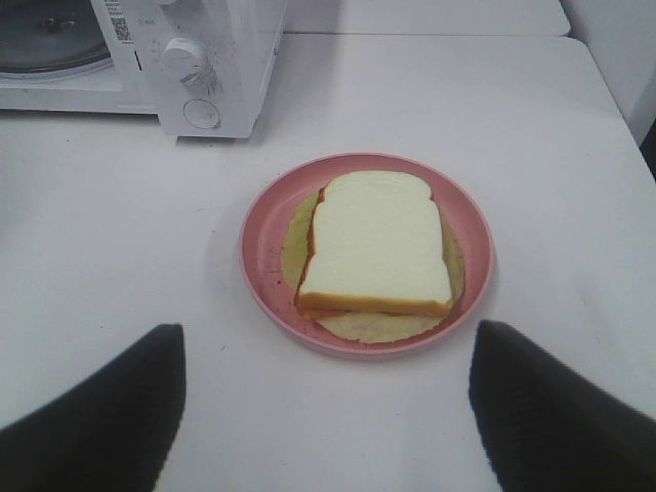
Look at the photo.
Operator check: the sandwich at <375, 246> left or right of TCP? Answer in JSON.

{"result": "right"}

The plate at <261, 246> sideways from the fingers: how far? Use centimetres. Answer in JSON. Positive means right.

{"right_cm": -5.2}

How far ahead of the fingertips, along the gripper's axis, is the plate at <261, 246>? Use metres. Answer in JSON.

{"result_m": 0.313}

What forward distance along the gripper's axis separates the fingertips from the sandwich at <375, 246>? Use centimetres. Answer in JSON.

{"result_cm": 26.1}

